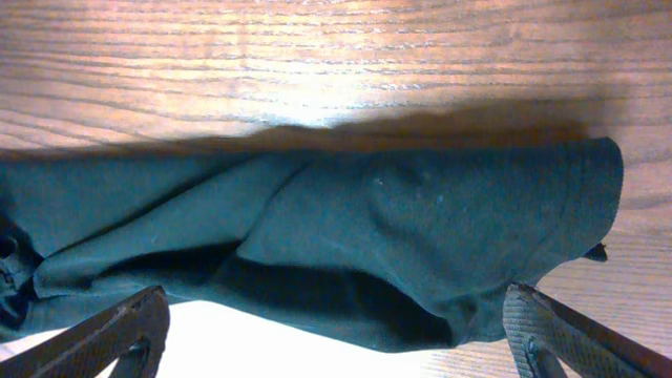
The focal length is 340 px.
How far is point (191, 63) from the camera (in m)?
0.21
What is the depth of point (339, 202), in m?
0.18
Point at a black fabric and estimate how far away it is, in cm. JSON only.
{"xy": [368, 247], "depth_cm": 18.2}
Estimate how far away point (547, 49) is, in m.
0.17
